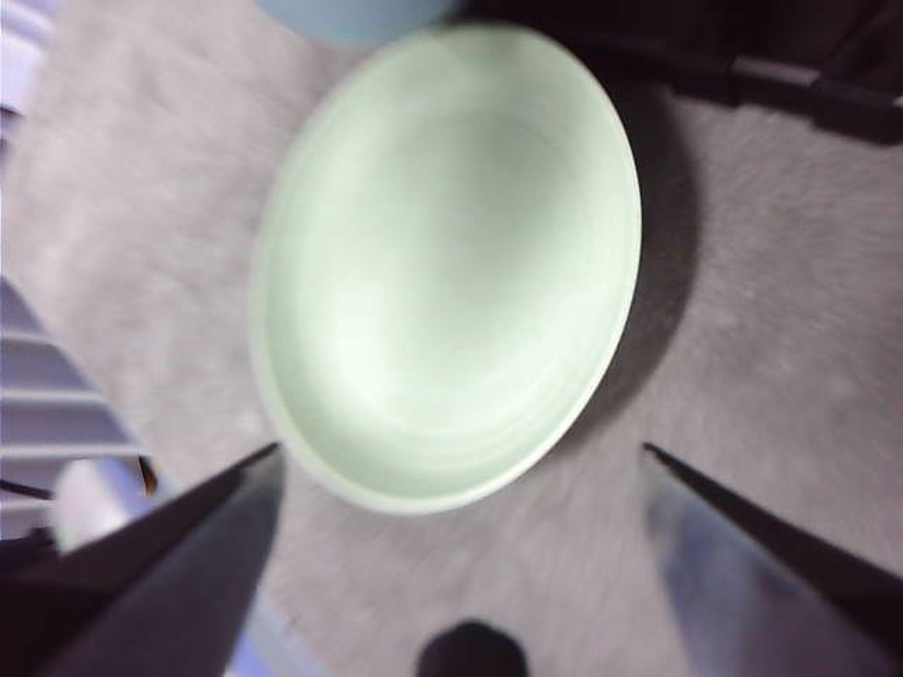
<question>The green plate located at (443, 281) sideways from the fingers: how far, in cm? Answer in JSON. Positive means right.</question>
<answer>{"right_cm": -0.8}</answer>
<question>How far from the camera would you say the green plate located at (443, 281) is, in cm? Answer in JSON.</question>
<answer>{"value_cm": 28.6}</answer>
